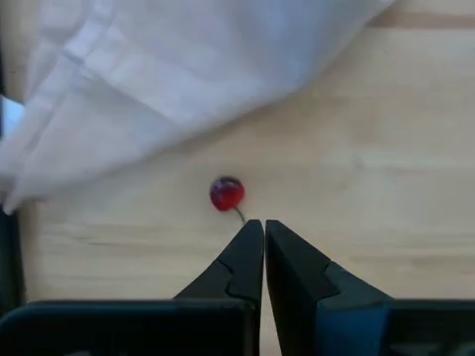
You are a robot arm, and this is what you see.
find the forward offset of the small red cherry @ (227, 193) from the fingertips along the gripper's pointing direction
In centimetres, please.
9.4

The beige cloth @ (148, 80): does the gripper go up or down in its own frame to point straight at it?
up

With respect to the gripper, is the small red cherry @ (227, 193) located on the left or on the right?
left

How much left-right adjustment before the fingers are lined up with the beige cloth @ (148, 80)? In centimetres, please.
6.6 left

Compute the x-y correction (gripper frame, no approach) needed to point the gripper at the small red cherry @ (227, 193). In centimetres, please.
1.9 left, 2.2 down

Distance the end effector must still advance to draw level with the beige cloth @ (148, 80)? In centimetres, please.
10.7

